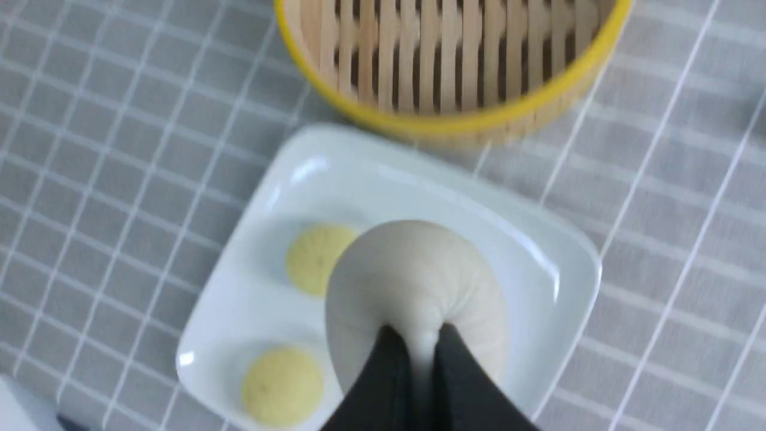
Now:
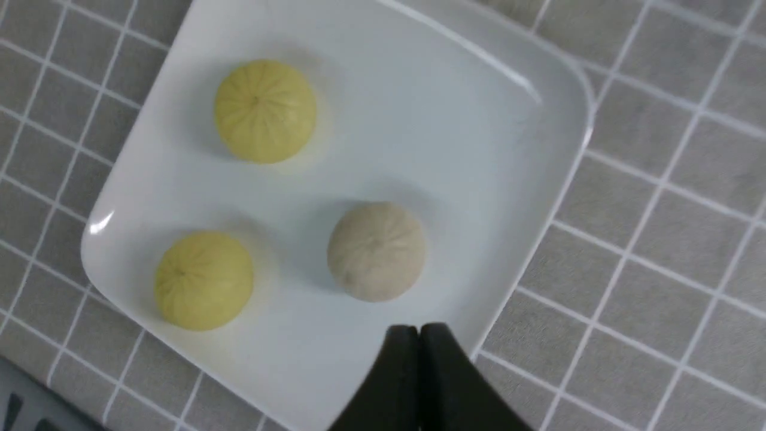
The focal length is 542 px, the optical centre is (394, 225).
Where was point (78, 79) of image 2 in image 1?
[165, 226]
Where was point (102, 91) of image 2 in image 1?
[183, 232]
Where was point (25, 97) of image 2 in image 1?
[116, 235]
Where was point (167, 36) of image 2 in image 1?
[241, 194]
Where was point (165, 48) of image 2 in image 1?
[239, 203]
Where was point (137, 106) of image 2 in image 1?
[218, 247]
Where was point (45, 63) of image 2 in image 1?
[133, 210]
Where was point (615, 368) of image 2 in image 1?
out of view
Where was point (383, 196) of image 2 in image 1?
hidden
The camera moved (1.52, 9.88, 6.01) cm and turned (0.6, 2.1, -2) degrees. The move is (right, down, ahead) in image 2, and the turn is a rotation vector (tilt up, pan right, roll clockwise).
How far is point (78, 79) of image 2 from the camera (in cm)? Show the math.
Match in image 1: (165, 226)
Lens distortion: small
Corrected for the turn = (165, 226) rotated by (-0.6, -2.1, 2) degrees = (141, 223)
Parallax in y = 223 − 79 = 144 px
Pixels from centre = 223 − 225 = -2 px
Depth = (focal length × move down − pixels from centre × move ahead) / parallax = (542 × 9.88 − (-2) × 6.01) / 144 = (5354.96 − (-12.02)) / 144 = 5366.98 / 144 = 37.3 cm
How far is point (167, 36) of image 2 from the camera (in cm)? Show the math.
Match in image 1: (241, 194)
Lens distortion: small
Corrected for the turn = (241, 194) rotated by (-0.6, -2.1, 2) degrees = (221, 194)
Parallax in y = 194 − 36 = 158 px
Pixels from centre = 194 − 225 = -31 px
Depth = (focal length × move down − pixels from centre × move ahead) / parallax = (542 × 9.88 − (-31) × 6.01) / 158 = (5354.96 − (-186.31)) / 158 = 5541.27 / 158 = 35.1 cm
